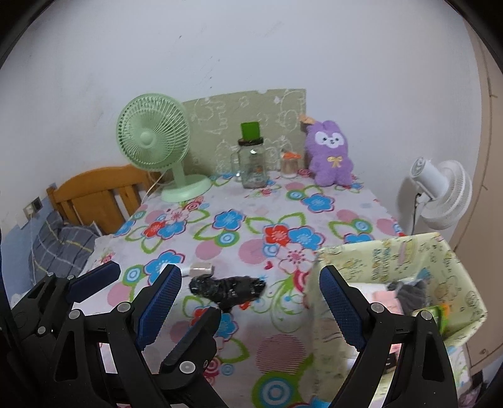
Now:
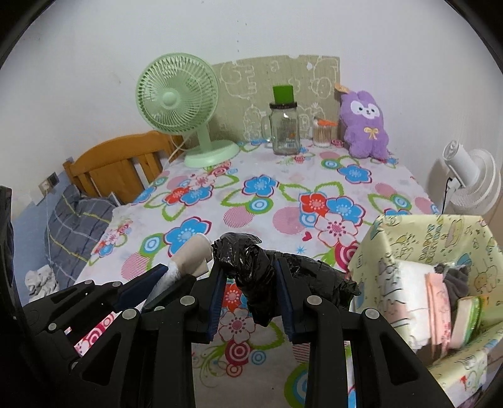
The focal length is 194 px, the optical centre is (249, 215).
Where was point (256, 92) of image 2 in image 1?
[226, 127]
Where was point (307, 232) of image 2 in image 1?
[269, 261]
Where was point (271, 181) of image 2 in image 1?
[239, 215]
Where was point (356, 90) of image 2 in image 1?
[322, 120]
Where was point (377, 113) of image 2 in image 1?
[341, 141]
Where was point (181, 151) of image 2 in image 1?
[158, 185]
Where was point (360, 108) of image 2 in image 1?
[324, 138]
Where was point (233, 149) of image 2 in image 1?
[205, 183]
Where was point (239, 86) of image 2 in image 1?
[211, 122]
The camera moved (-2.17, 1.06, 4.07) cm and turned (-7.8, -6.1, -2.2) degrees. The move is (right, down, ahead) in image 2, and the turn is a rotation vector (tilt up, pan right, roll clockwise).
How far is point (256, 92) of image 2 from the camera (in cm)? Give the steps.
In image 1: (226, 127)
Lens distortion: too large to triangulate
Estimated depth ≈ 51.5 cm
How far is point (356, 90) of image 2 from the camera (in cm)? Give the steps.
In image 1: (322, 120)
Lens distortion: too large to triangulate
Estimated depth ≈ 43.8 cm
